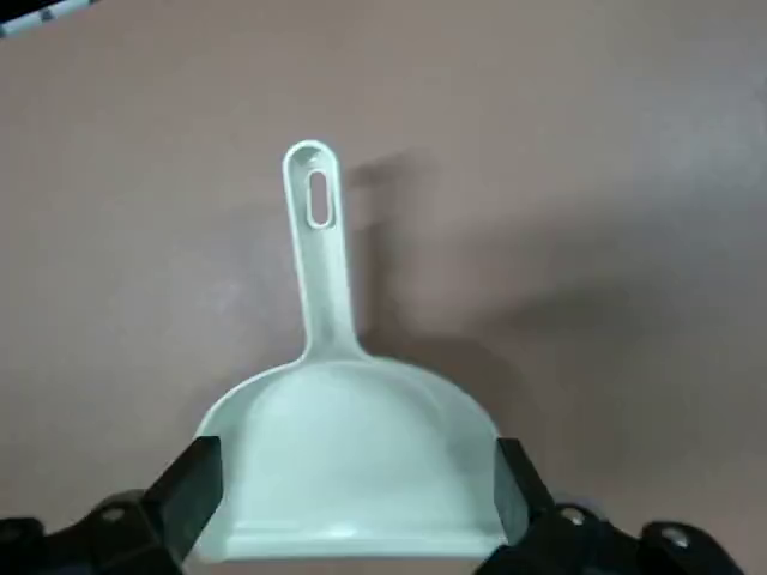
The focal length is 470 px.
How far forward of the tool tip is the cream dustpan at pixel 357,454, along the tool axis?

About 100 mm along the axis.

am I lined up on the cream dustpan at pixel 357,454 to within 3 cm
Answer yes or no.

No.

